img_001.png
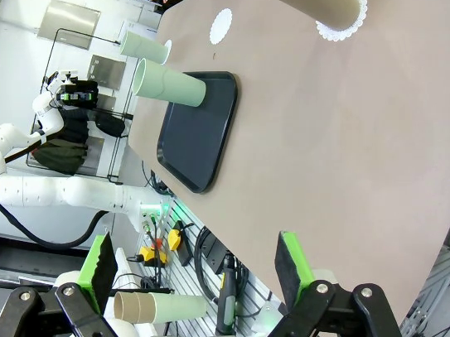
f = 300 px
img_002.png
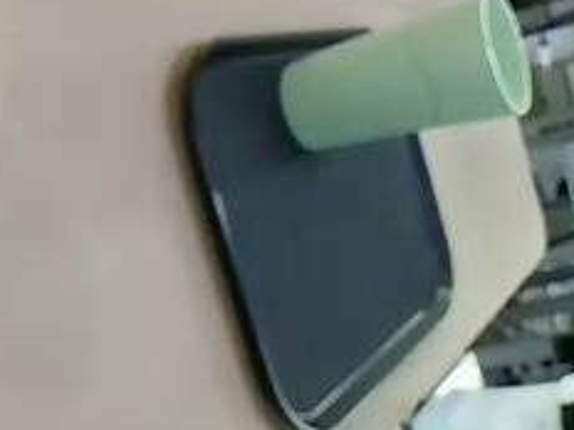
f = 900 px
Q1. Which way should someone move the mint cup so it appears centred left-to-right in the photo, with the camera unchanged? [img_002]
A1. Left.

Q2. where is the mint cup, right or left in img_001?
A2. Left.

